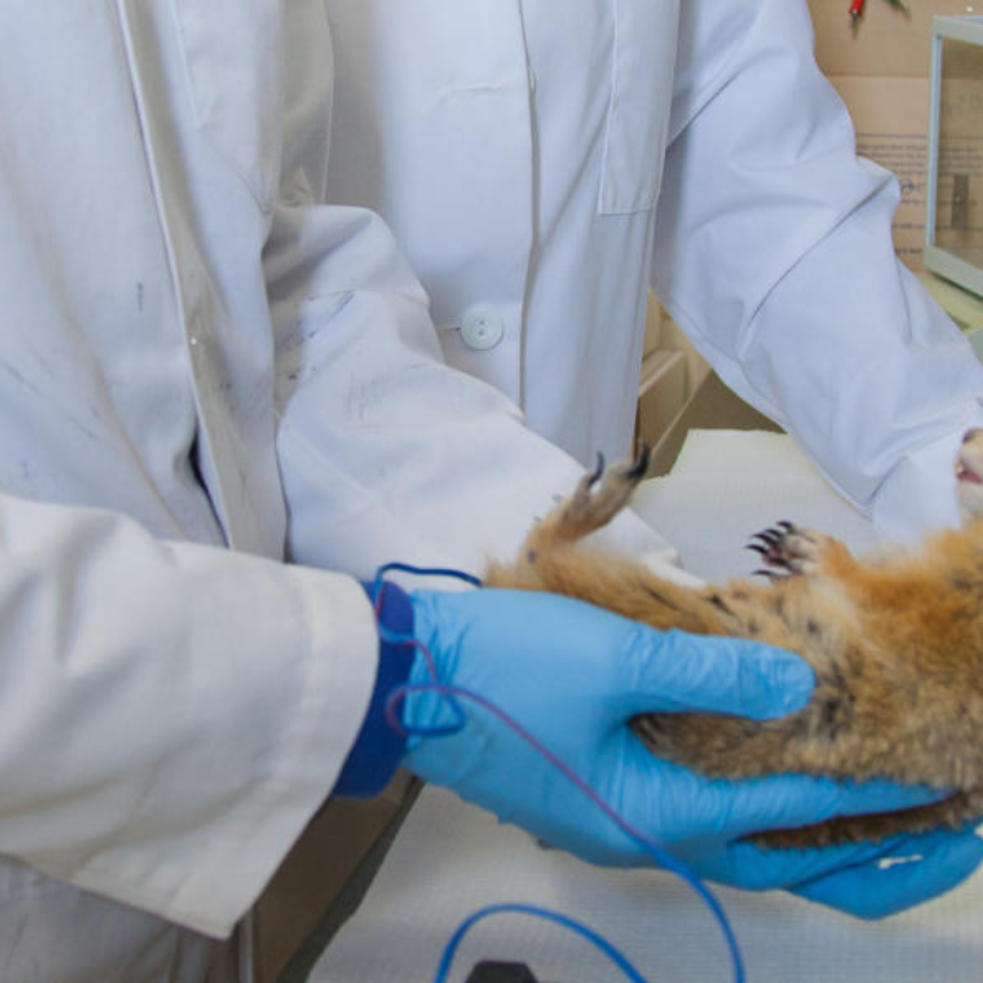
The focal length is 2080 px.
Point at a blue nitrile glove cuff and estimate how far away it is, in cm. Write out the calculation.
Pixel: (389, 677)
Edge pixels: (364, 798), (399, 588)
Size in the image = √((399 - 364)² + (798 - 588)²) = 213 px
True size ≈ 7.0 cm
Depth = focal length × true size / size in the image = 2080 × 7.0 / 213 = 68.4 cm
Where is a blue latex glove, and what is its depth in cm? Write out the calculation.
Pixel: (651, 791)
Edge pixels: (416, 639), (963, 877)
Size in the image = √((963 - 416)² + (877 - 639)²) = 597 px
True size ≈ 19.5 cm
Depth = focal length × true size / size in the image = 2080 × 19.5 / 597 = 67.9 cm
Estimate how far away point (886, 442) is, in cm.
106.6
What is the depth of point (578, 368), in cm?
111.7
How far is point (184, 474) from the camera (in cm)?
77.7
